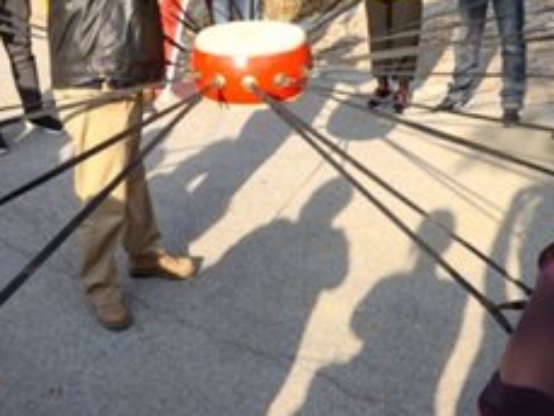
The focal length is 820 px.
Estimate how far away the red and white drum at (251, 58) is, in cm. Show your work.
Endpoints: (190, 62), (312, 62)
True size: about 32.9 cm
Size in pixels = 312 - 190 = 122 px
Distance = focal length * true size / size in pixels = 820 * 32.9 / 122 = 221.1 cm
